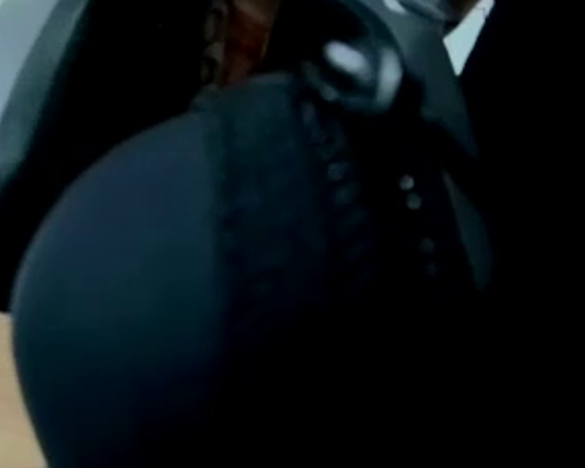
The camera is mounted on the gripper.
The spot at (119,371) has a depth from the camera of 90 millimeters.
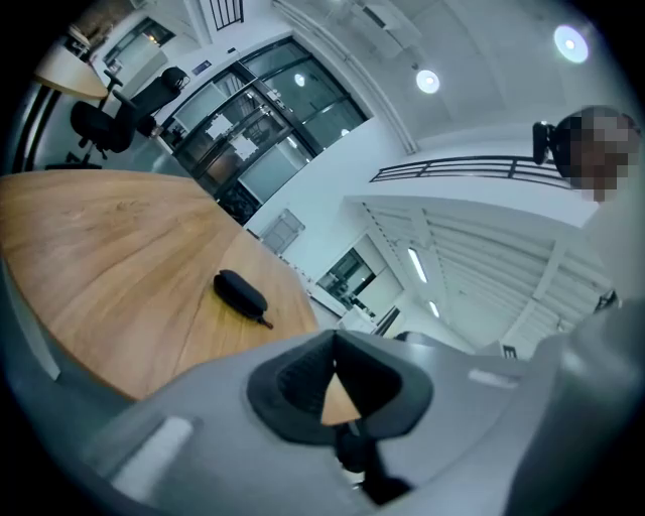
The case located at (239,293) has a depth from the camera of 345 millimeters.
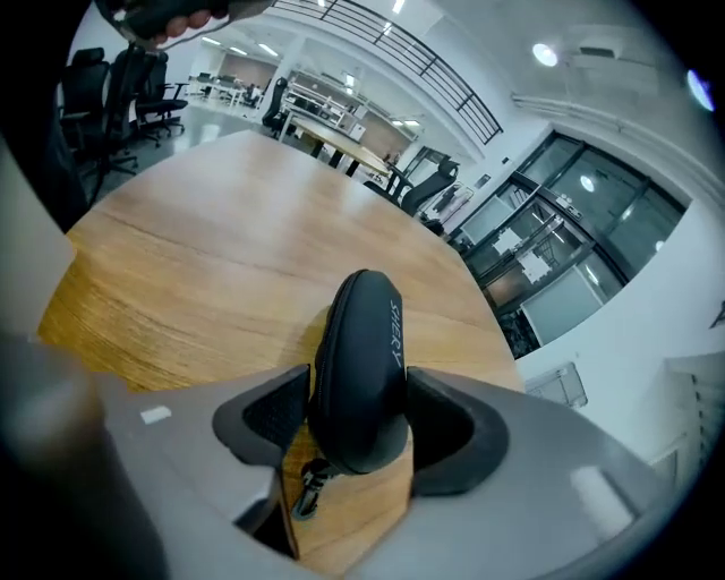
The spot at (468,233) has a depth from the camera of 3807 millimeters.
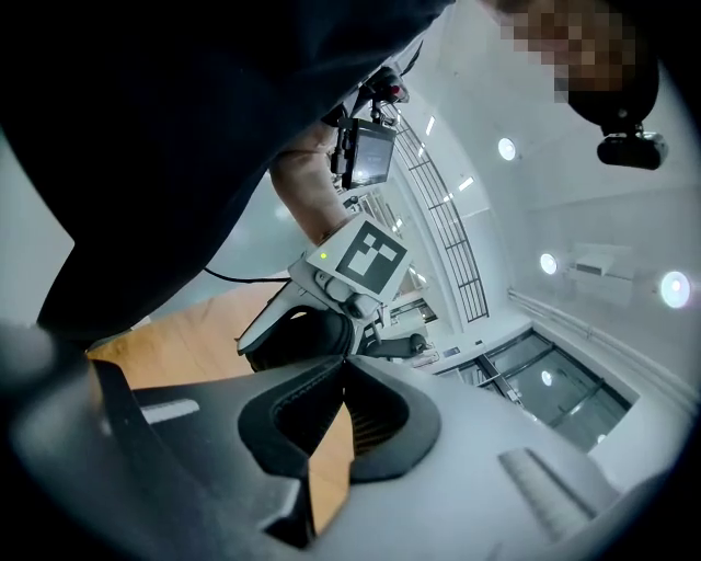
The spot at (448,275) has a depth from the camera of 4313 millimeters.
